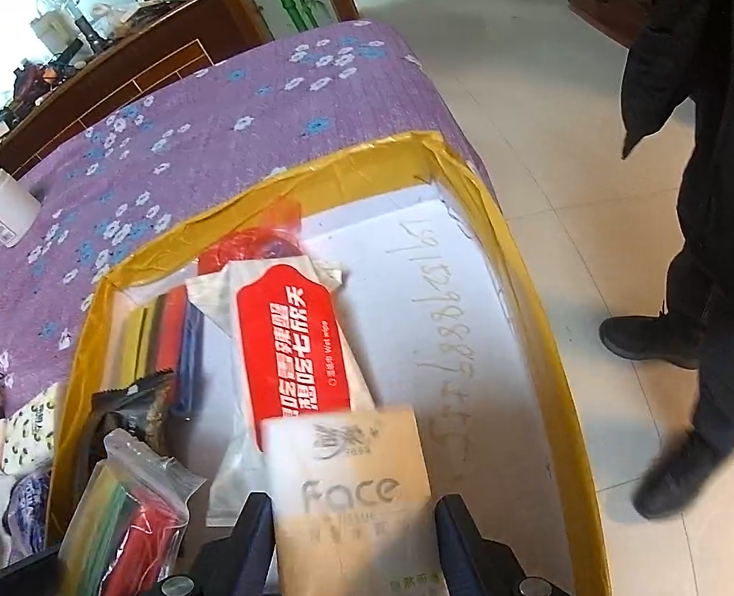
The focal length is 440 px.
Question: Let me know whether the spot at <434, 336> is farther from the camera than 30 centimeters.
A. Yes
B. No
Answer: B. No

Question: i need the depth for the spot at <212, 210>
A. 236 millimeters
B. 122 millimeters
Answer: A. 236 millimeters

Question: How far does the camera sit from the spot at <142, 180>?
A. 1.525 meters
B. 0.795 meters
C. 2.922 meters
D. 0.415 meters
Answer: D. 0.415 meters

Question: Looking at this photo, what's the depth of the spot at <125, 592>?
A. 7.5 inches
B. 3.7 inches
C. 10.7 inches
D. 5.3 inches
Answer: B. 3.7 inches

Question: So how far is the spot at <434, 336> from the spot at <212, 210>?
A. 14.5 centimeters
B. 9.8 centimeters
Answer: A. 14.5 centimeters

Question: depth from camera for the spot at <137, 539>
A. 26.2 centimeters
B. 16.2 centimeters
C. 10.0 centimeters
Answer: C. 10.0 centimeters

